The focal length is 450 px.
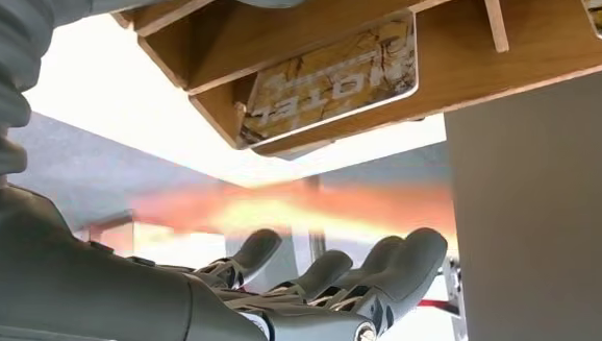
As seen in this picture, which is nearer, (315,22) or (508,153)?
(315,22)

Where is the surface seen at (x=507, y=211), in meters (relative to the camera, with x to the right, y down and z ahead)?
(0.120, 0.024, 0.251)

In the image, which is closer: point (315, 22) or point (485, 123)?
point (315, 22)

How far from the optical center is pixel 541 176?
0.251 meters

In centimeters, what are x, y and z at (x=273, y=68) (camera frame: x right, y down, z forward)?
(-0.9, -3.3, 14.9)

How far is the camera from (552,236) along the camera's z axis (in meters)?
0.231

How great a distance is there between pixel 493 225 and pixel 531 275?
36 millimetres

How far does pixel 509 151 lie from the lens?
0.881ft

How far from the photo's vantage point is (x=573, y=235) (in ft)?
0.742

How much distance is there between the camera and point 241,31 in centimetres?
15.9

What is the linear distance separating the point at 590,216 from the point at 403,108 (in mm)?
151

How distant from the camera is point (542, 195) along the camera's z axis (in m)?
0.245

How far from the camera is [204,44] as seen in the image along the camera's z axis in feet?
0.544

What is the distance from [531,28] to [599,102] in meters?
0.162

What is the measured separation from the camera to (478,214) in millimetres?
260

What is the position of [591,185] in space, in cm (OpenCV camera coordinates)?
(15.8, 0.8, 23.3)

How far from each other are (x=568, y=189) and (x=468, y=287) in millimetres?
78

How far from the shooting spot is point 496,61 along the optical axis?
13.4 centimetres

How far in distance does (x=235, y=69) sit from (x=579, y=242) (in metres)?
0.194

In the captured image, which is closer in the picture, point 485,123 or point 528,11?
point 528,11

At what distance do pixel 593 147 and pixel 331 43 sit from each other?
0.620ft
